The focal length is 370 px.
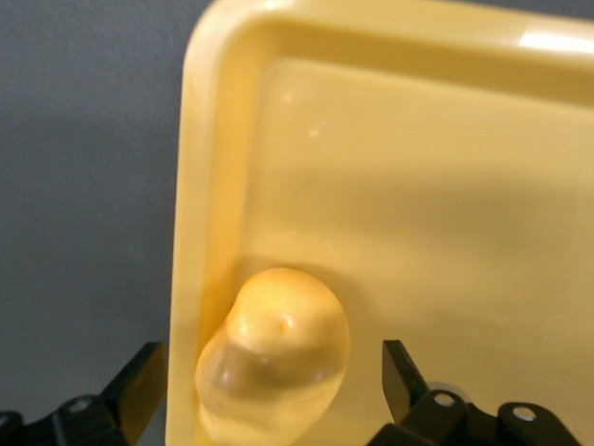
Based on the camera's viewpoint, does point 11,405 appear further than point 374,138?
Yes

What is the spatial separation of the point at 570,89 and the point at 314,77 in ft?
0.35

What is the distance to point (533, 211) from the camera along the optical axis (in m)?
0.17

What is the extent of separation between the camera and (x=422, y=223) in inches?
7.08

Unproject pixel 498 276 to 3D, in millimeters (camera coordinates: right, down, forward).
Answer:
(102, 27, 185)

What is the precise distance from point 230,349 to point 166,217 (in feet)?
0.25

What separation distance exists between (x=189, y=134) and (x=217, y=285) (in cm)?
7.4

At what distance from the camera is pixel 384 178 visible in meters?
0.17

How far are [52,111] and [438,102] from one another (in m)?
0.18

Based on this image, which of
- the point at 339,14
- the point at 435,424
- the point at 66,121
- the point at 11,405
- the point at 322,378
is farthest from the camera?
the point at 11,405

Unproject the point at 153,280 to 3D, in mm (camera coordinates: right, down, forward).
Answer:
(-80, 32, 206)

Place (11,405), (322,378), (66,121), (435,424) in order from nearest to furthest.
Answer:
(435,424) → (322,378) → (66,121) → (11,405)

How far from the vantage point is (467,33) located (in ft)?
0.44

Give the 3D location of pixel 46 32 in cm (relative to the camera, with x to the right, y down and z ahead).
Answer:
(-11.5, -8.8, 17.0)

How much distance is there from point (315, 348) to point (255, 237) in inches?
2.49

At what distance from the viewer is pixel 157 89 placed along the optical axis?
174 millimetres

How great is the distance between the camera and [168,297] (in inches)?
8.19

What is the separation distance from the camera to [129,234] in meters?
0.20

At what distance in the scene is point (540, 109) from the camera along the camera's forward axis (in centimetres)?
16.0

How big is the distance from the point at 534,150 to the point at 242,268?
148 mm

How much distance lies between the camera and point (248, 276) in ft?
0.63

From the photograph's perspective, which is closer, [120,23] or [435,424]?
[435,424]

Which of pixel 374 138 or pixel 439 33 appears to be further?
pixel 374 138
